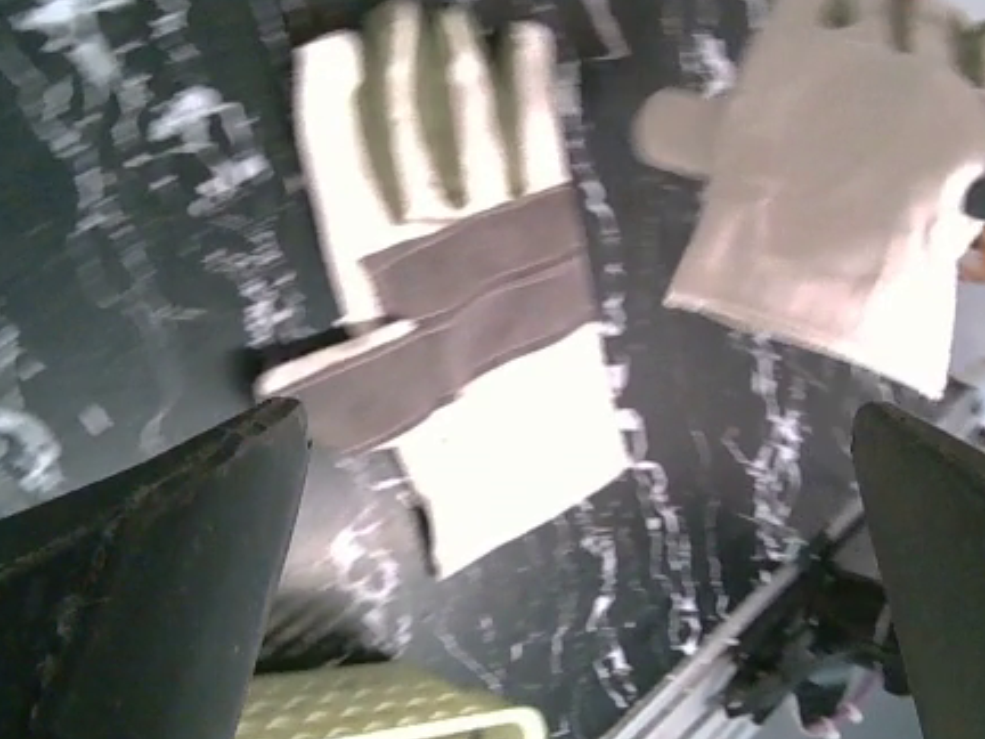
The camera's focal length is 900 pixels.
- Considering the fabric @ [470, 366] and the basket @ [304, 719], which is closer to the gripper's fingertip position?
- The basket
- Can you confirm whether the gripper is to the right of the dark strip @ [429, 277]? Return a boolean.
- True
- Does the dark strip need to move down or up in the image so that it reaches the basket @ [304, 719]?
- Down
